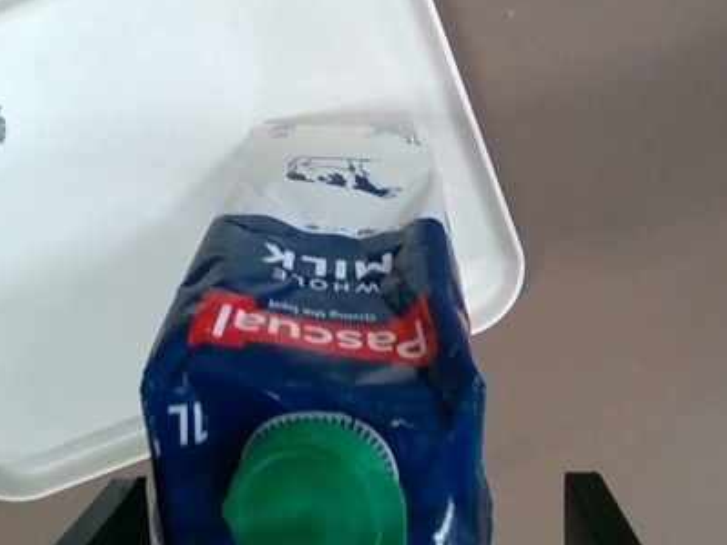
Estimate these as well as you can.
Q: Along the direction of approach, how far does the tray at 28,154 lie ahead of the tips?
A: The remaining forward travel before the fingers are even with the tray at 28,154 is 15.2 centimetres.
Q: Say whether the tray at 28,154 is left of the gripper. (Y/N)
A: Y
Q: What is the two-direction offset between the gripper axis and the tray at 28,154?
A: To center the tray at 28,154 on the tool axis, the gripper moves 15.1 centimetres to the left and 7.5 centimetres up.
